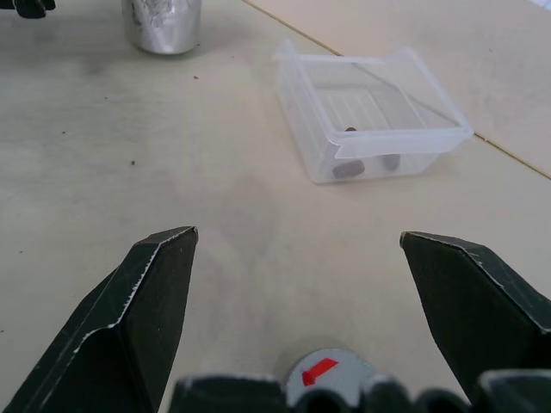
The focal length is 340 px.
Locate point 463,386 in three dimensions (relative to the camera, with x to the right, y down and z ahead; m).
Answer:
(0.043, 0.040, 0.076)

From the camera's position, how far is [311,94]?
0.705 ft

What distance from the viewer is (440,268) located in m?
0.084

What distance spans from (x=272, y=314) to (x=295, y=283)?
0.021 meters

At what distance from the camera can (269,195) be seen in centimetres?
20.5

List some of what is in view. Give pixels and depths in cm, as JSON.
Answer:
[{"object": "lid", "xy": [330, 379], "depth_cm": 15.0}]

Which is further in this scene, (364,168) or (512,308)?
(364,168)

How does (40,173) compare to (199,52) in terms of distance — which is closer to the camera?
(40,173)

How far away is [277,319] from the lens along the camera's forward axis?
16.2 centimetres

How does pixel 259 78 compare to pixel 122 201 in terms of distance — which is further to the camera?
pixel 259 78

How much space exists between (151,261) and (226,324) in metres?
0.094

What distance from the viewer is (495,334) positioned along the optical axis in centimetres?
6.6

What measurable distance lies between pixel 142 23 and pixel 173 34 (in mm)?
21

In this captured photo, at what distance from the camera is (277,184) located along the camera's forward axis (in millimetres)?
211

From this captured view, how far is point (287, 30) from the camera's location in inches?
12.38

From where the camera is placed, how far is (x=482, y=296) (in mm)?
69

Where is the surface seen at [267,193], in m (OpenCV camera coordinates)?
(-0.003, -0.008, 0.205)
